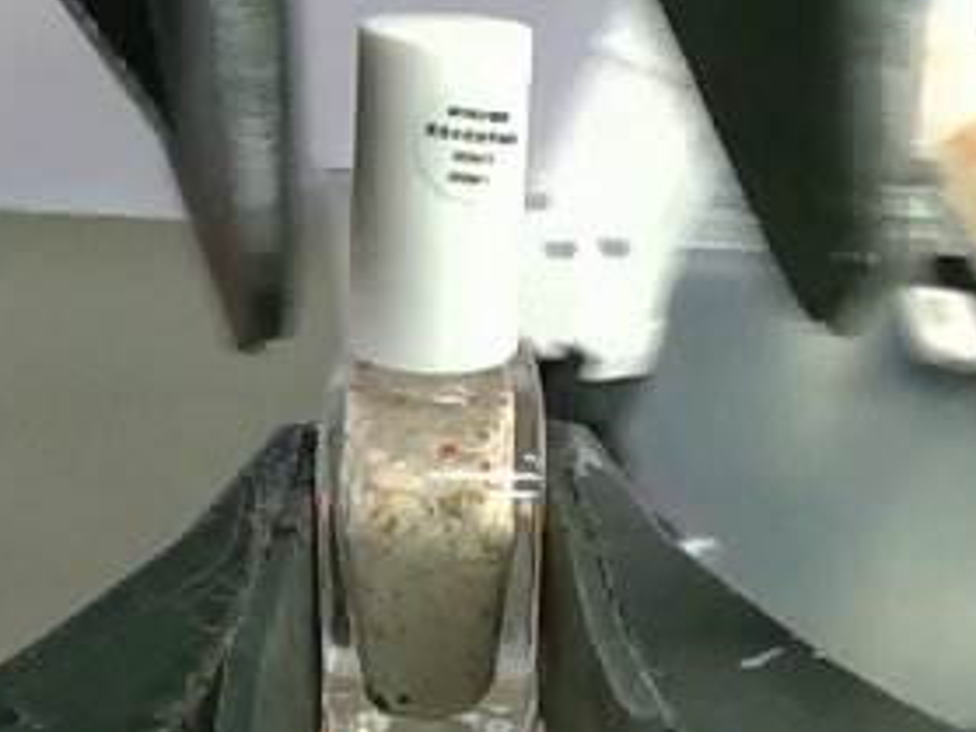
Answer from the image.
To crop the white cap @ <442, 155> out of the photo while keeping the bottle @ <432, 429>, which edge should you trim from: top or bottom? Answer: Top
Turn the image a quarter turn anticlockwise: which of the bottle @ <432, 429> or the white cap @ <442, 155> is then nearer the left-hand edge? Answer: The white cap
